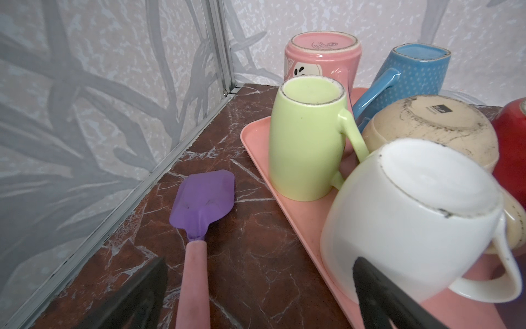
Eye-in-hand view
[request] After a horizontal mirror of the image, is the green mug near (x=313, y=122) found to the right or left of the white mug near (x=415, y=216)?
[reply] Right.
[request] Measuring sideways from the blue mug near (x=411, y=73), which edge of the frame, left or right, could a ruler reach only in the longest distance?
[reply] Left.
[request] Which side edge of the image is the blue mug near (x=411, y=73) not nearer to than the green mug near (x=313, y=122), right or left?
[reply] Left.
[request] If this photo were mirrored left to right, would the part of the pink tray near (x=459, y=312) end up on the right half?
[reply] No.
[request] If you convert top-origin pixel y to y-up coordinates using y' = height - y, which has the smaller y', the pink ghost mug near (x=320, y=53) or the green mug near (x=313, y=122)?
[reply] The green mug.
